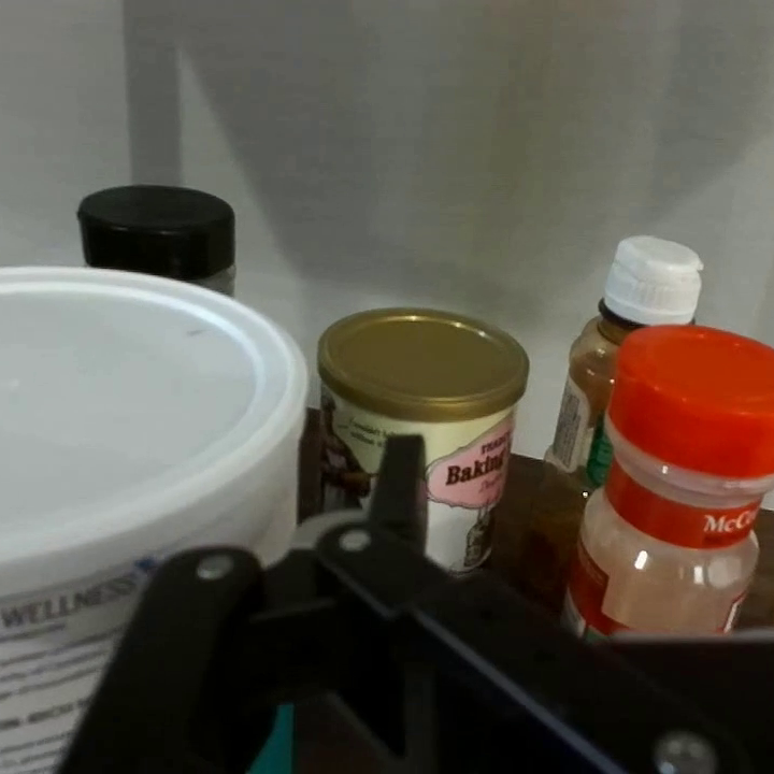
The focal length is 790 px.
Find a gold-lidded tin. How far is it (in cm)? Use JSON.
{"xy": [421, 367], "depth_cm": 25.1}
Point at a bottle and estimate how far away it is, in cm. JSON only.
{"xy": [708, 412], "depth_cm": 19.1}
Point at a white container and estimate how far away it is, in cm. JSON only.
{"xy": [54, 410], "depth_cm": 14.0}
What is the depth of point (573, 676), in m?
0.081
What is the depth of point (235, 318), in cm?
17.7
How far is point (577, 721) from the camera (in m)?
0.073
